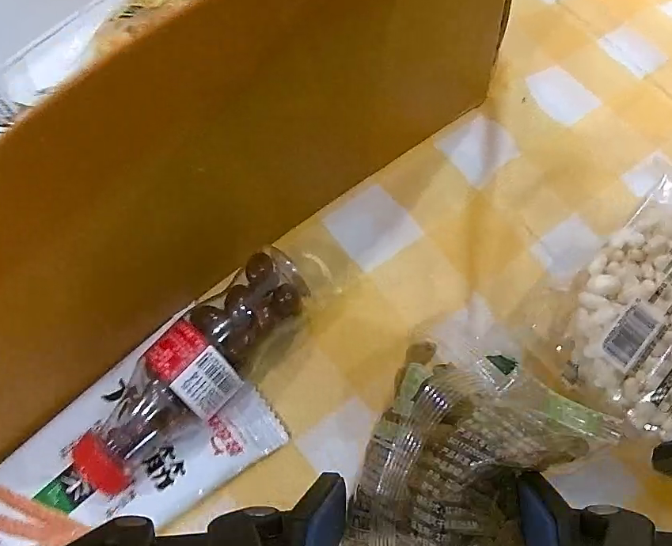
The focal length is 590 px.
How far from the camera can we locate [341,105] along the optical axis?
185 millimetres

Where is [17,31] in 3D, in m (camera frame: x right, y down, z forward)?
(-0.184, -0.139, 0.279)

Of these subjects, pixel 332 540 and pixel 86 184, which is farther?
pixel 86 184

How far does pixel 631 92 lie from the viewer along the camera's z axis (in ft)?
0.743

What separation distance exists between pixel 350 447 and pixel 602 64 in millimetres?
195

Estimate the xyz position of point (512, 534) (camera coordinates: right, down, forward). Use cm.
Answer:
(4.1, 6.3, 12.8)

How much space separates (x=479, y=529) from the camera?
12.7 cm

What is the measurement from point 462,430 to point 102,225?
110 mm

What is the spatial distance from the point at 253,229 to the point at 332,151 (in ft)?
0.125

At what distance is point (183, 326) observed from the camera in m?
0.172

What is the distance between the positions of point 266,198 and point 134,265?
1.93 inches

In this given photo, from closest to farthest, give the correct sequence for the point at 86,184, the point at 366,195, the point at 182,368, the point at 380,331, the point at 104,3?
the point at 86,184
the point at 182,368
the point at 380,331
the point at 366,195
the point at 104,3

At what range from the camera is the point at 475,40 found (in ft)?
0.658

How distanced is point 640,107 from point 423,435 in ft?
0.581

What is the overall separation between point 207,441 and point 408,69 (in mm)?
138

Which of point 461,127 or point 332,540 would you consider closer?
point 332,540

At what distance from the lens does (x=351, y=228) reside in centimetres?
21.3

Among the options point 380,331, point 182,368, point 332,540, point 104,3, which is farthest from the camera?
point 104,3

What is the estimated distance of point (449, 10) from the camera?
17.8 cm

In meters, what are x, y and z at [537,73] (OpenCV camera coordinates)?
(0.083, -0.088, 0.235)

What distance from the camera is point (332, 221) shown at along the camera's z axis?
215 mm

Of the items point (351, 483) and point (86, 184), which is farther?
point (351, 483)

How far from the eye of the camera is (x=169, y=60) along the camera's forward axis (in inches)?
5.15
